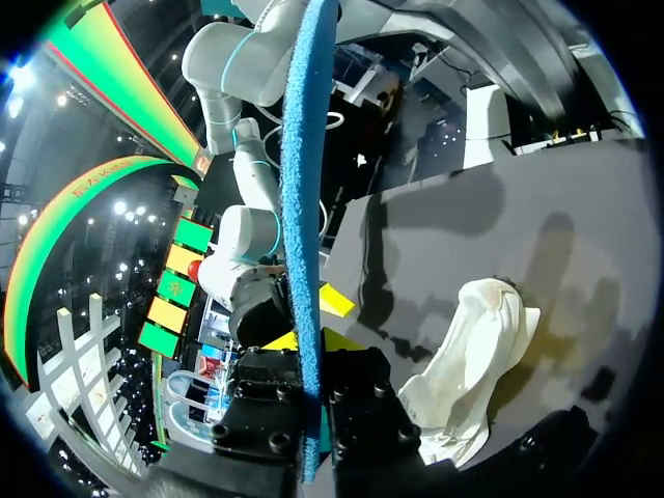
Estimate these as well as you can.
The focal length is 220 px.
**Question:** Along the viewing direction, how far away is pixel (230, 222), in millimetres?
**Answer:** 406 millimetres.

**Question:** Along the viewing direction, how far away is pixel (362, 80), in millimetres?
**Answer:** 4082 millimetres.

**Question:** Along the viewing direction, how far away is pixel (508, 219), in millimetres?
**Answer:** 240 millimetres.

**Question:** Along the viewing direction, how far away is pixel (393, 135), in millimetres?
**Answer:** 2585 millimetres.

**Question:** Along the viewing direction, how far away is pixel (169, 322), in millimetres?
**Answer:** 5378 millimetres.

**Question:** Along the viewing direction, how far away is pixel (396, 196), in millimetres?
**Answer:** 599 millimetres.

